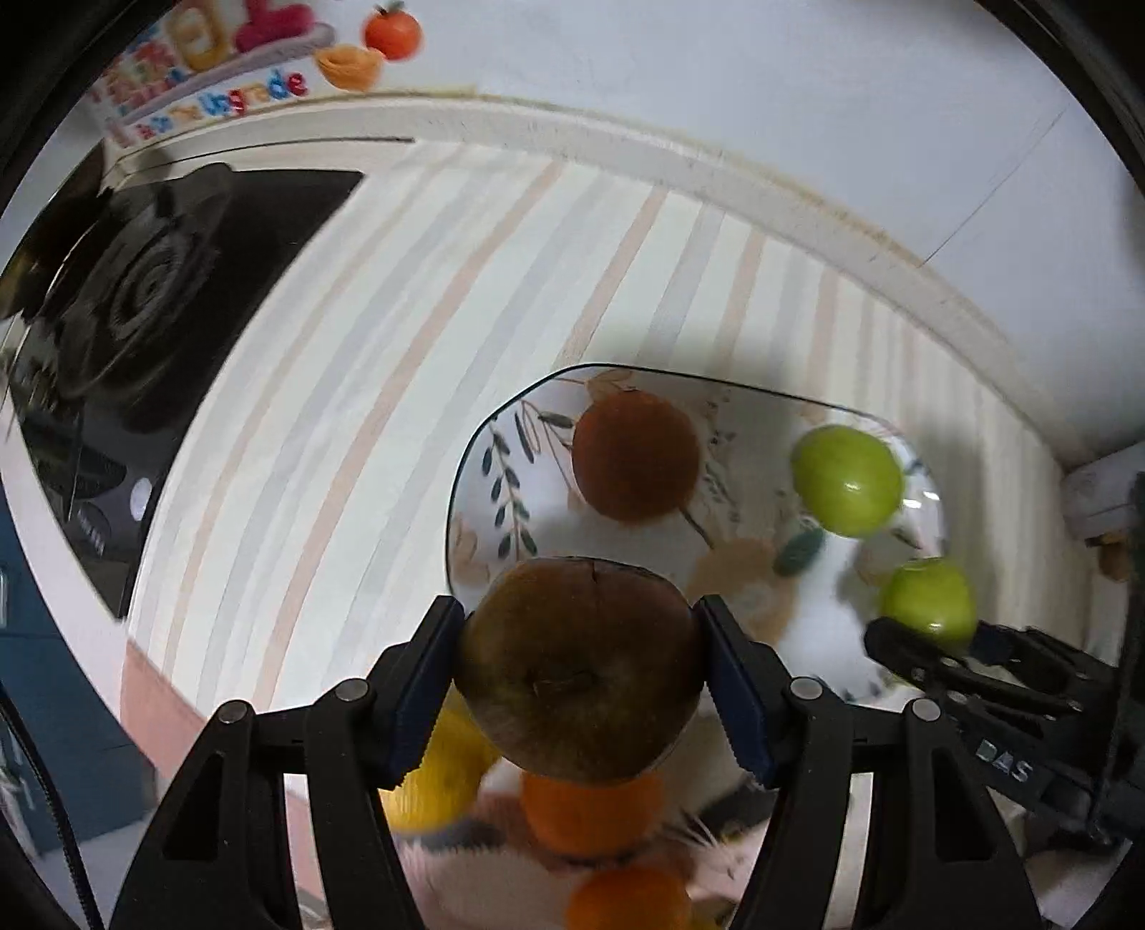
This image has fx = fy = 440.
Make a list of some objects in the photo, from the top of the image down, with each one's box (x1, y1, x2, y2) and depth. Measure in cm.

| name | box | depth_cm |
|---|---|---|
| white patterned plate | [447, 366, 945, 700] | 21.0 |
| green round fruit | [791, 425, 905, 538] | 17.2 |
| green round fruit | [880, 557, 978, 651] | 13.2 |
| yellow lemon | [379, 708, 499, 833] | 13.3 |
| orange fruit | [521, 773, 665, 859] | 14.0 |

